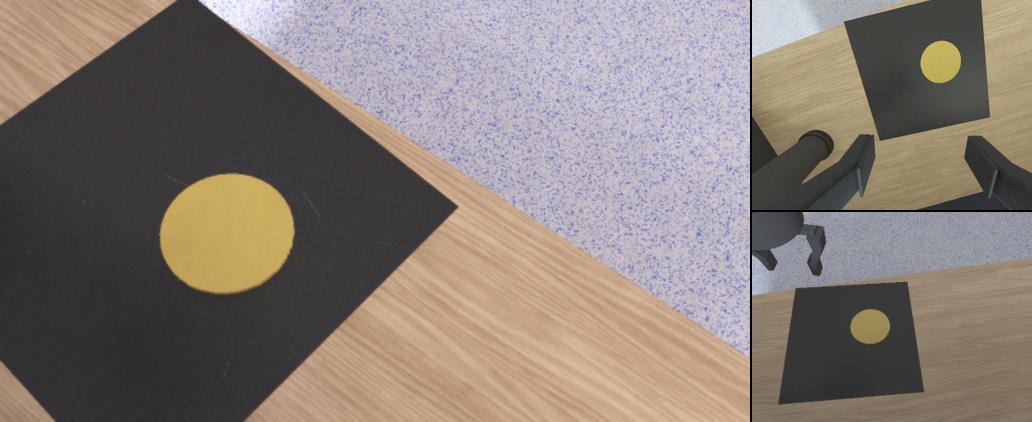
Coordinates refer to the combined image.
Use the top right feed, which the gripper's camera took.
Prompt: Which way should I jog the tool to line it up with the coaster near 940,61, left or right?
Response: Right

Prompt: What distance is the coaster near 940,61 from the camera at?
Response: About 33.8 centimetres

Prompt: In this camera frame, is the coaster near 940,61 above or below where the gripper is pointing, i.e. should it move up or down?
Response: Up

